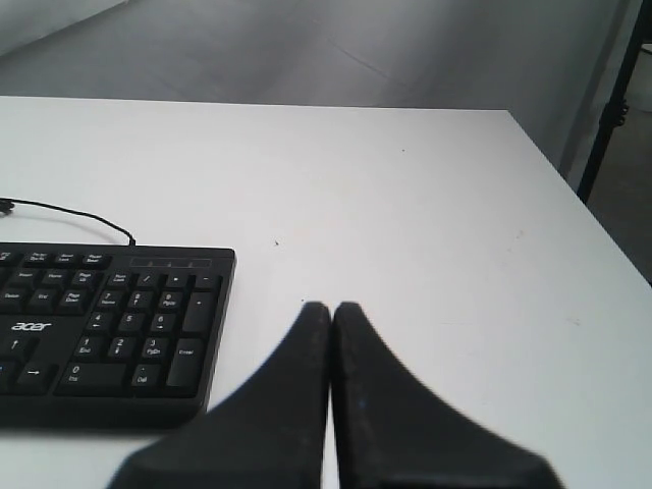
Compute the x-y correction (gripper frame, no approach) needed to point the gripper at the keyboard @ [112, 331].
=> 130mm to the left and 97mm down
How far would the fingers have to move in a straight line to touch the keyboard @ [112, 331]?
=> approximately 234mm
